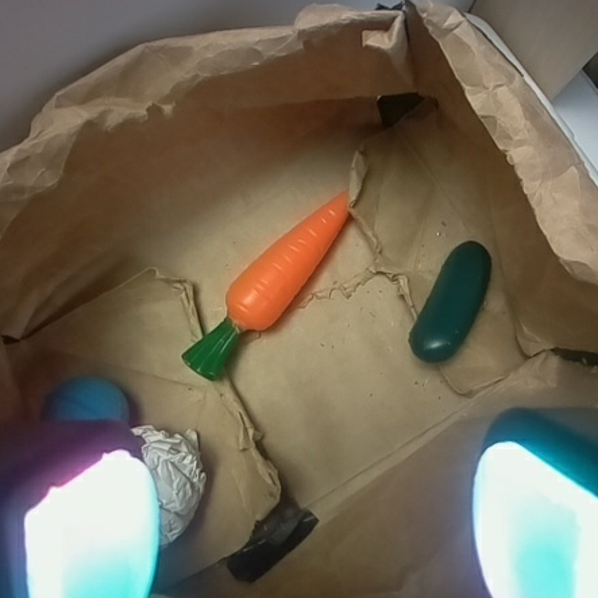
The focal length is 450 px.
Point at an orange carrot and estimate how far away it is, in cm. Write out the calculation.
Location: (288, 262)
Opposite edges: (190, 366), (348, 209)
Size in the image = √((348 - 190)² + (366 - 209)²) = 223 px
Actual size ≈ 11.0 cm
Distance = focal length · actual size / size in the image = 450 · 11.0 / 223 = 22.2 cm
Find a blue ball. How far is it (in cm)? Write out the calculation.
Location: (87, 398)
Opposite edges: (48, 397), (128, 401)
Size in the image = √((128 - 48)² + (401 - 397)²) = 80 px
Actual size ≈ 3.5 cm
Distance = focal length · actual size / size in the image = 450 · 3.5 / 80 = 19.7 cm
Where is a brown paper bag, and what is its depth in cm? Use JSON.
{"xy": [158, 114], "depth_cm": 15.8}
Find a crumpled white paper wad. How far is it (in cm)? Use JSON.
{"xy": [174, 455], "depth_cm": 19.2}
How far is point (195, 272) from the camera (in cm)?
23.5
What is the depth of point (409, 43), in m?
0.140
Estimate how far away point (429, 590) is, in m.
0.153
